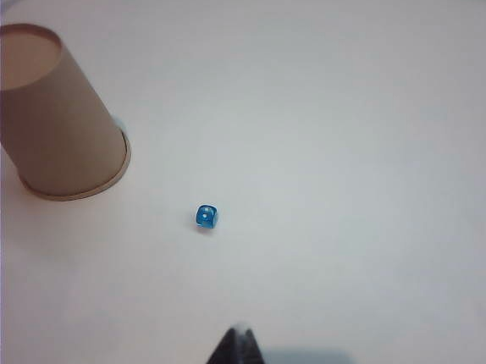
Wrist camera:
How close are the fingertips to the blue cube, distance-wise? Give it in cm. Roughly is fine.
approx. 16 cm
